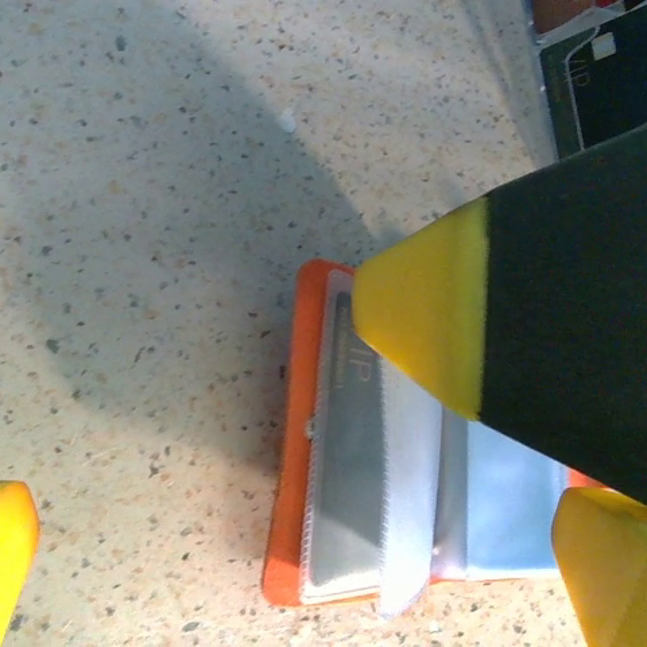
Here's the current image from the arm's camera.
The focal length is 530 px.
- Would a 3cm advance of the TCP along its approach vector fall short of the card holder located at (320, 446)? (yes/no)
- yes
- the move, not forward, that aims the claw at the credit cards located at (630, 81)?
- Slide 15.2cm to the right and 6.3cm up.
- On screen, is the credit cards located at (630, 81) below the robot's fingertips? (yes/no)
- No.
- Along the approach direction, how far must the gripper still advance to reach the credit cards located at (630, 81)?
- Approx. 19.6cm.
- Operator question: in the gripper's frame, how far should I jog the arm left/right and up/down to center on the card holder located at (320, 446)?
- It's 0.8cm to the right and 2.9cm down in the gripper's frame.
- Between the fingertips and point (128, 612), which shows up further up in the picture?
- In the picture, the fingertips appear further up.
